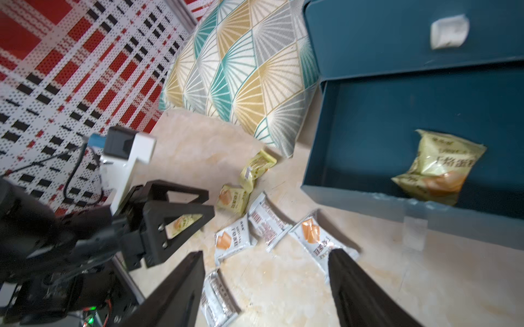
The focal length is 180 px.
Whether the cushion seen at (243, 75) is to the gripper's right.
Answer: No.
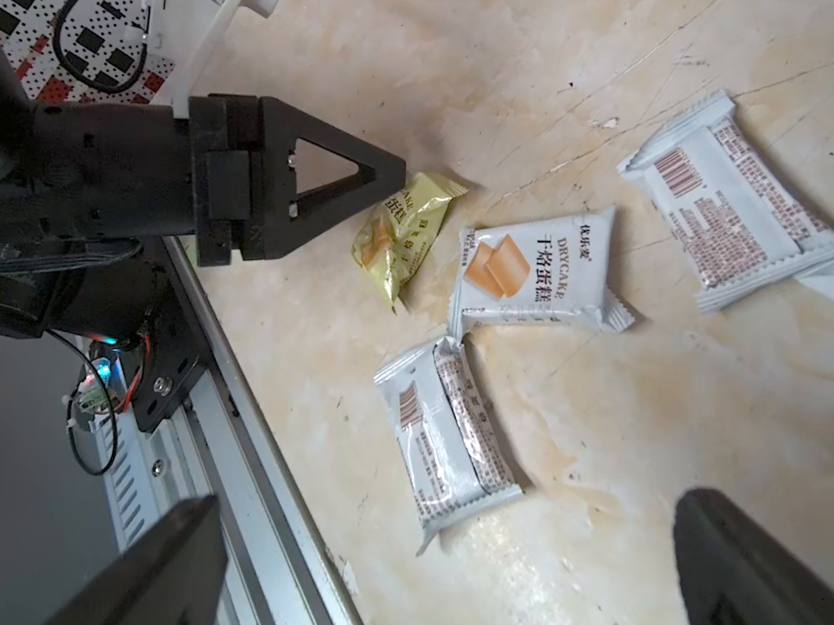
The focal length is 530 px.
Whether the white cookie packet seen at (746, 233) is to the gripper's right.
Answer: Yes.
